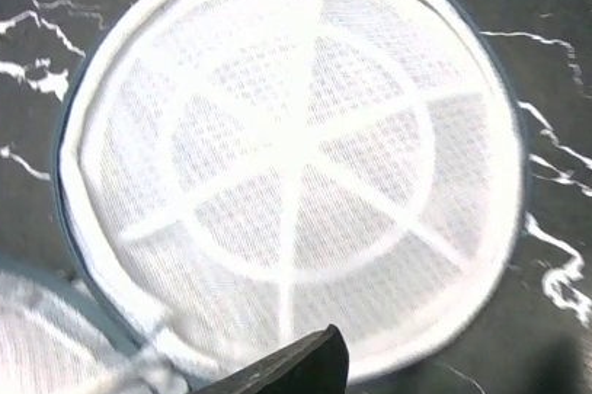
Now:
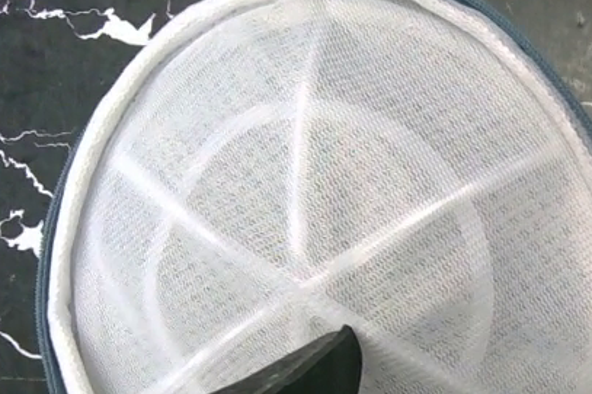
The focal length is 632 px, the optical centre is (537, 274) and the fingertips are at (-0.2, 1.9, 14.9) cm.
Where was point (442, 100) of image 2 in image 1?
[409, 40]
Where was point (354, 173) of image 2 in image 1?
[347, 75]
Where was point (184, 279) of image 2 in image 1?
[195, 133]
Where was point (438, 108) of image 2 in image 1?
[406, 44]
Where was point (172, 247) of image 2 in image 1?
[187, 111]
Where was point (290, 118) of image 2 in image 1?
[301, 34]
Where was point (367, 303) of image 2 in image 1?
[345, 155]
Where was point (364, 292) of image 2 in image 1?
[343, 149]
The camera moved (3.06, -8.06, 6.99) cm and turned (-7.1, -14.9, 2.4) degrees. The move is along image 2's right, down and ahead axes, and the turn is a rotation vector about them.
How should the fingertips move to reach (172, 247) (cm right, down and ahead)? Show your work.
In image 1: (187, 111)
Lens distortion: small
Without the rotation = (187, 111) rotated by (7.1, 14.9, -2.4) degrees = (363, 56)
Disparity in x = 363 - 172 = 191 px
Pixels from centre = 363 - 537 = -174 px
Depth = (focal length * move right - pixels from centre * move ahead) / disparity = (632 * 3.06 - (-174) * 6.99) / 191 = (1933.92 - (-1216.26)) / 191 = 3150.18 / 191 = 16.5 cm
Right of the camera = (x - centre x) * depth / focal length = (172 - 537) * 16.5 / 632 = -9.5 cm
Down from the camera = (y - centre y) * depth / focal length = (247 - 274) * 16.5 / 632 = -0.7 cm
Offset = (right, down, depth) - fingertips = (-9.5, -0.7, 16.5) - (-0.2, 1.9, 14.9) = (-9.3, -2.6, 1.6) cm
Between the fingers? no
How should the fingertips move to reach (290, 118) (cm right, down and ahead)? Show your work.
In image 1: (301, 34)
Lens distortion: small
Without the rotation = (301, 34) rotated by (7.1, 14.9, -2.4) degrees = (457, -35)
Disparity in x = 457 - 290 = 167 px
Pixels from centre = 457 - 537 = -80 px
Depth = (focal length * move right - pixels from centre * move ahead) / disparity = (632 * 3.06 - (-80) * 6.99) / 167 = (1933.92 - (-559.2)) / 167 = 2493.12 / 167 = 14.9 cm
Right of the camera = (x - centre x) * depth / focal length = (290 - 537) * 14.9 / 632 = -5.8 cm
Down from the camera = (y - centre y) * depth / focal length = (118 - 274) * 14.9 / 632 = -3.7 cm
Offset = (right, down, depth) - fingertips = (-5.8, -3.7, 14.9) - (-0.2, 1.9, 14.9) = (-5.6, -5.6, 0.0) cm
Between the fingers? no
